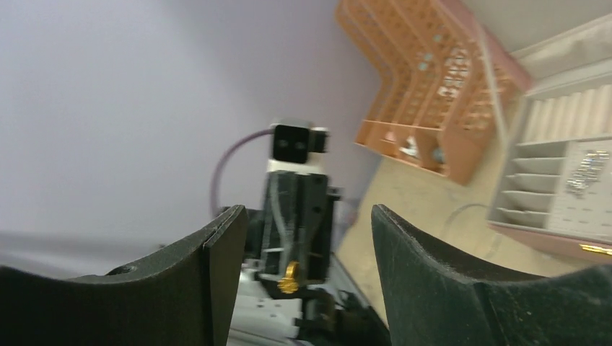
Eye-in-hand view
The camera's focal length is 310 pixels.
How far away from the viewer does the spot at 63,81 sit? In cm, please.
About 65.9 cm
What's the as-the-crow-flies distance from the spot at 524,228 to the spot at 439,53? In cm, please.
About 44.7 cm
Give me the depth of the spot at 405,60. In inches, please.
About 29.9 in
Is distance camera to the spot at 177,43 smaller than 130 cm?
Yep
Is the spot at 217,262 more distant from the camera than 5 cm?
Yep
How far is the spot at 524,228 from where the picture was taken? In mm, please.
About 310 mm
